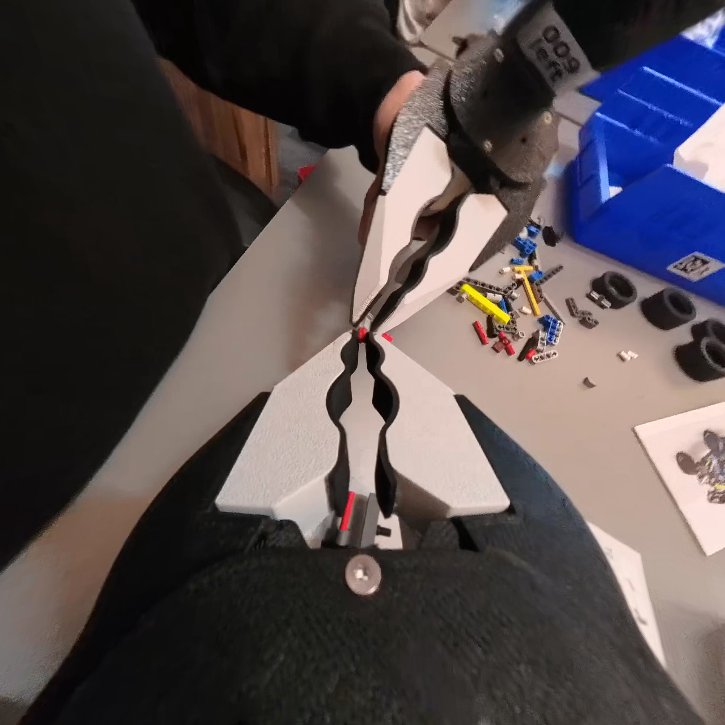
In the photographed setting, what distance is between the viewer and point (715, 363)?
321 mm

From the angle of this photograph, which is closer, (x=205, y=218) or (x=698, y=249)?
(x=205, y=218)

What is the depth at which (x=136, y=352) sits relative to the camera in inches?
6.92

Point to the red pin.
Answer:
(361, 334)

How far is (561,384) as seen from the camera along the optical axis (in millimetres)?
282

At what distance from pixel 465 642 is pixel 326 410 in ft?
0.19

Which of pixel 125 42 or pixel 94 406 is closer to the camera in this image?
pixel 125 42

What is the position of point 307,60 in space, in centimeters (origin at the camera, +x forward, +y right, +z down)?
(22.1, -4.0, -21.9)

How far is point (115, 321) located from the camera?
15.7 centimetres

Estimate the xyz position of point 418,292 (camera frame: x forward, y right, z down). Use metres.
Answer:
(0.160, 0.030, -0.037)

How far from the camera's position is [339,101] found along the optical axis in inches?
9.00

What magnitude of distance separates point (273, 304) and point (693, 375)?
42.8cm

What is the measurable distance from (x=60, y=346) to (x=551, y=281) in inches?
15.96

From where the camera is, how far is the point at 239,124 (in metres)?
0.67

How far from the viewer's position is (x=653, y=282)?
374 mm

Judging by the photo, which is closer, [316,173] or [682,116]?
[316,173]

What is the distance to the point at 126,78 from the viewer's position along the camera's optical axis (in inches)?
5.25

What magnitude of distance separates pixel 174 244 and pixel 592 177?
441mm
